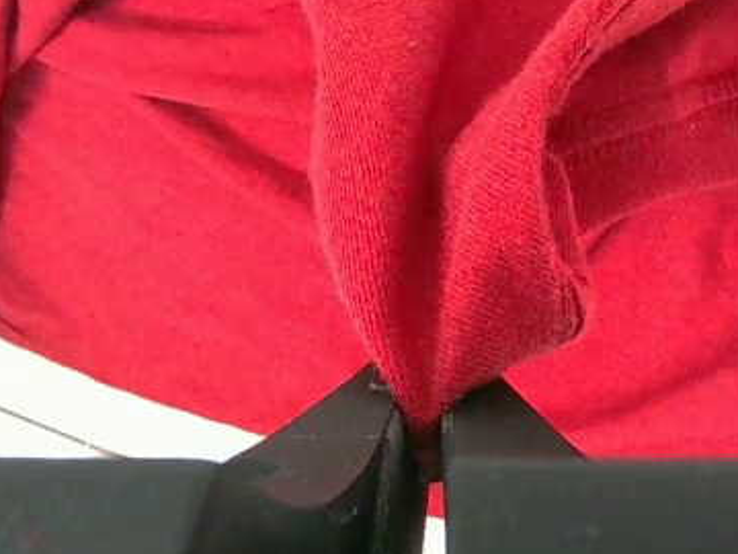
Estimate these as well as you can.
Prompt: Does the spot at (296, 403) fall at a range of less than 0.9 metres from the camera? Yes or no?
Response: Yes.

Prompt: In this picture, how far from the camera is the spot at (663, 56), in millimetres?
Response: Approx. 204 millimetres.

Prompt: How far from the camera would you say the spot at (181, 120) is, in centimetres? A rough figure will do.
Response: Approx. 34 centimetres.

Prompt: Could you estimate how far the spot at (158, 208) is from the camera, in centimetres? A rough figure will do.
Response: Approx. 37 centimetres.

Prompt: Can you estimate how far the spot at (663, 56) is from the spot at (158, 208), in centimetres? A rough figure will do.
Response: Approx. 24 centimetres.

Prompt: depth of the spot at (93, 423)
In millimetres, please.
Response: Approx. 472 millimetres.

